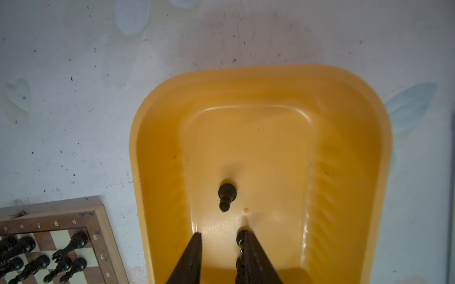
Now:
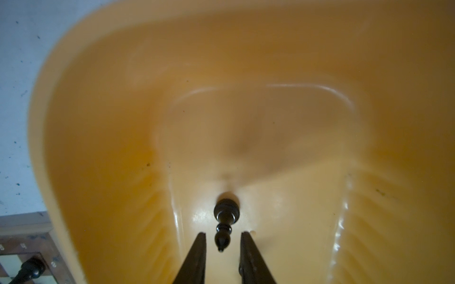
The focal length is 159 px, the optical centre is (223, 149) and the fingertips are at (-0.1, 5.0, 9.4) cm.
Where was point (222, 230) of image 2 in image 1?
[225, 200]
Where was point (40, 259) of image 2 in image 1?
[85, 232]
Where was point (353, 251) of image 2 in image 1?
[318, 221]
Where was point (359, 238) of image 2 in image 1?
[320, 209]
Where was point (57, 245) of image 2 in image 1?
[99, 221]
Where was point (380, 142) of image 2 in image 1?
[325, 140]
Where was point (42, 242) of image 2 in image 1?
[89, 218]
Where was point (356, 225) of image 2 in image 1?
[317, 200]
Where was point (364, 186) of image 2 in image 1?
[319, 171]
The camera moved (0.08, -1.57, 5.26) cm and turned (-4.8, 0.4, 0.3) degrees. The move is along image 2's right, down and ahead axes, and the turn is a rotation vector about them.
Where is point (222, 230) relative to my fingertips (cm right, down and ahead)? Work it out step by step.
Match in image 1: (225, 200)
Lens distortion: small
Without the rotation = (225, 200) rotated by (4.8, -0.4, -0.3) degrees = (224, 186)
Disparity in y = 186 − 230 = -44 px
Pixels from centre = 186 − 149 = 37 px
Depth = (focal length × move down − pixels from centre × move ahead) / disparity = (159 × (-1.57) − 37 × 5.26) / (-44) = (-249.63 − 194.62) / (-44) = -444.25 / (-44) = 10.1 cm
Right of the camera ≈ 0.0 cm
Down from the camera ≈ 4.8 cm
From the fingertips = (right, down, depth) − fingertips = (0.0, 4.8, 10.1) − (-0.1, 5.0, 9.4) = (0.1, -0.2, 0.7) cm
If I closed now, would that point be between the fingertips? maybe
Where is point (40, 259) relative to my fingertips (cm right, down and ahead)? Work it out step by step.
Match in image 1: (85, 232)
Lens distortion: small
Without the rotation = (85, 232) rotated by (4.8, -0.4, -0.3) degrees = (89, 217)
Disparity in x = 89 − 40 = 49 px
Pixels from centre = 89 − 223 = -134 px
Depth = (focal length × move right − pixels from centre × move ahead) / disparity = (159 × 0.08 − (-134) × 5.26) / 49 = (12.72 − (-704.84)) / 49 = 717.56 / 49 = 14.6 cm
Right of the camera ≈ -16.8 cm
Down from the camera ≈ 9.3 cm
From the fingertips = (right, down, depth) − fingertips = (-16.8, 9.3, 14.6) − (-0.1, 5.0, 9.4) = (-16.7, 4.3, 5.2) cm
If I closed now, would that point be between the fingertips? no
